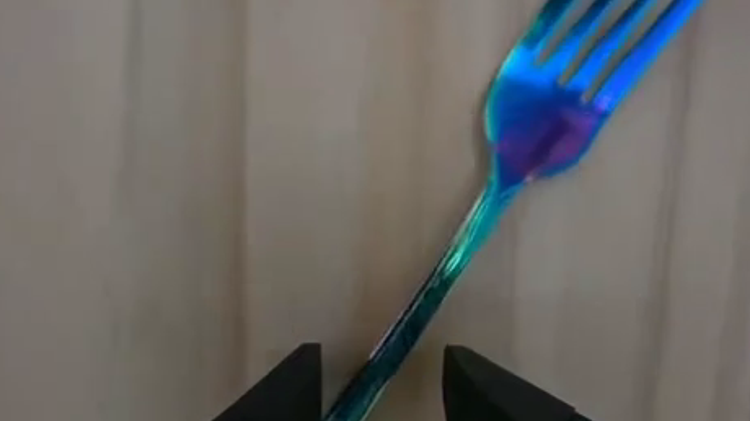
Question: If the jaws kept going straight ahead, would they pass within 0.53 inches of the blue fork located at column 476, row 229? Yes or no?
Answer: No

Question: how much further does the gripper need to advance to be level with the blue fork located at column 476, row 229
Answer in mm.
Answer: 11 millimetres ahead.

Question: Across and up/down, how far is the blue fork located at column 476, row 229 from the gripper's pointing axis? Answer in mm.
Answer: You'd move 17 millimetres right and 28 millimetres up.

